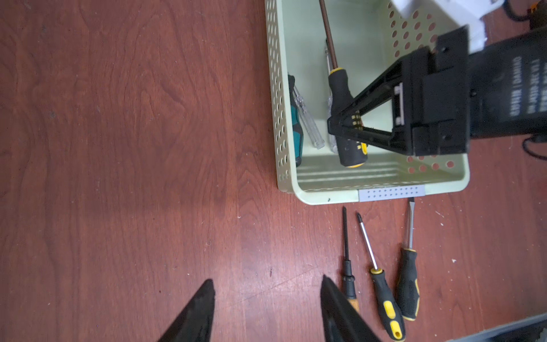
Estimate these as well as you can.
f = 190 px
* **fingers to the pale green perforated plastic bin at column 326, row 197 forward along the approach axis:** 81 millimeters.
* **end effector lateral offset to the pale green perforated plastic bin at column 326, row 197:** 50 millimeters to the right.
